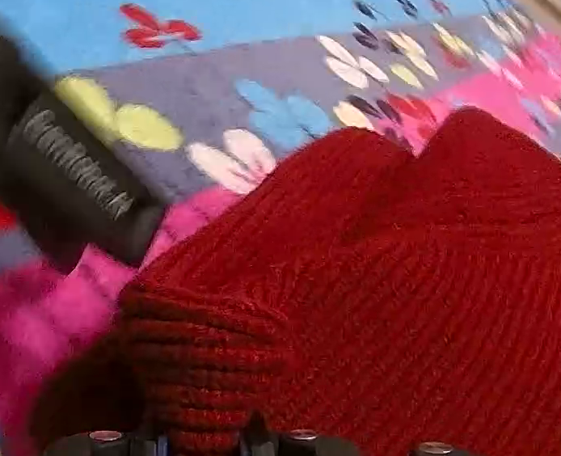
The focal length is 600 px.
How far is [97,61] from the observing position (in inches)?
12.55

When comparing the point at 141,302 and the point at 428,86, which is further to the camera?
the point at 428,86

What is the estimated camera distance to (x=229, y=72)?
384 mm

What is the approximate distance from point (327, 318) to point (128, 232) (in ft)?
0.23

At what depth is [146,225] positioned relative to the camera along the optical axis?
5.37 inches

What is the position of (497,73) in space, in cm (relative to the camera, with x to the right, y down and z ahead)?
(29.3, -20.8, 76.0)

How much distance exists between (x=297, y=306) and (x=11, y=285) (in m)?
0.10

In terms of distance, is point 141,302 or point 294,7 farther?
point 294,7

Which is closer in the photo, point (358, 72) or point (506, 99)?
point (358, 72)

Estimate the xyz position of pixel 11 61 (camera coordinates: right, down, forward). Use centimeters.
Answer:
(-5.1, -3.3, 10.6)

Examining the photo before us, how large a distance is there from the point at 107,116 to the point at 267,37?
199mm

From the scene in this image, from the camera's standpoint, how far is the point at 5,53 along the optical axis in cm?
10.5

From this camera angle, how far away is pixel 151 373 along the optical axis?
118 mm

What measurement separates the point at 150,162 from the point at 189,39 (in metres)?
0.14

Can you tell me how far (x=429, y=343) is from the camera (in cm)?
17.9

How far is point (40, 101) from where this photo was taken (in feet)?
0.37

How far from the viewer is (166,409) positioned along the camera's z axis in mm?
113

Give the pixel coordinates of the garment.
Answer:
(453, 292)
